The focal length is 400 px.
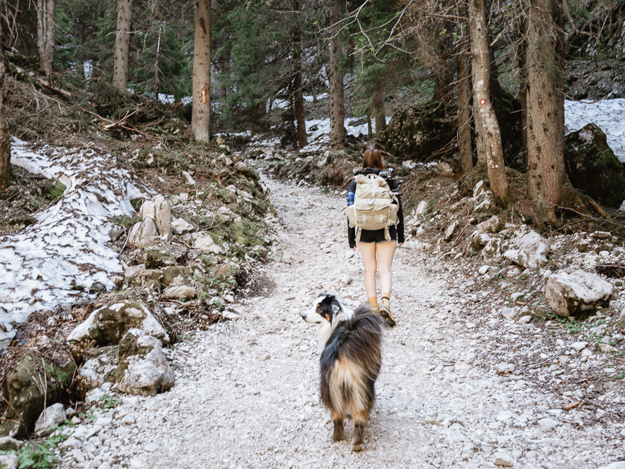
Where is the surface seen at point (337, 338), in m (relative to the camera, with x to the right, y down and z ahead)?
(0.19, 0.79, 3.03)

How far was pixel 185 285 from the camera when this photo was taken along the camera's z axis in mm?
5802

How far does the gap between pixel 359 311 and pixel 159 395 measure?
224 centimetres

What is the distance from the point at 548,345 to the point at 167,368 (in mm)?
3934

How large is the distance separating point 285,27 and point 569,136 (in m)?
11.0

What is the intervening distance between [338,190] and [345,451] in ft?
37.0

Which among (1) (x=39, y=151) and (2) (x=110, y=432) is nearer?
(2) (x=110, y=432)

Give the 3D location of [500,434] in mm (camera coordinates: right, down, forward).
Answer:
(1446, 1537, 3022)

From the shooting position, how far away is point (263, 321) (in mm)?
5699

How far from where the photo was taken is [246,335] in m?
5.35

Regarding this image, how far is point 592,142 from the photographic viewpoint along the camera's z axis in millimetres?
9096

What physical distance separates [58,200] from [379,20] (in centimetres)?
824

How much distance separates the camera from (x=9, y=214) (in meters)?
6.26

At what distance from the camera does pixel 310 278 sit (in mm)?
7134

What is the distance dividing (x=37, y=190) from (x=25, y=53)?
31.9 ft

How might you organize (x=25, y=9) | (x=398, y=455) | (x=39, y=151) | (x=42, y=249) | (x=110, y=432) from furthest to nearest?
(x=25, y=9) > (x=39, y=151) > (x=42, y=249) > (x=110, y=432) > (x=398, y=455)

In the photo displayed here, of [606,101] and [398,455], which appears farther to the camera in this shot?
[606,101]

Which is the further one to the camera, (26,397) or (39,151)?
(39,151)

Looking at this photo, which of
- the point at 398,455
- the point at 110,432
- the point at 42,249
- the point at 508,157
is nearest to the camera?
the point at 398,455

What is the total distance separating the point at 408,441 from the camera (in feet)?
10.0

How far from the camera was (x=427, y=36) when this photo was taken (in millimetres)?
8256

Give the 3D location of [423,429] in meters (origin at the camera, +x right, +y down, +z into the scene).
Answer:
(0.90, 1.58, 3.19)

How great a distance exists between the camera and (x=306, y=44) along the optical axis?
15.7m
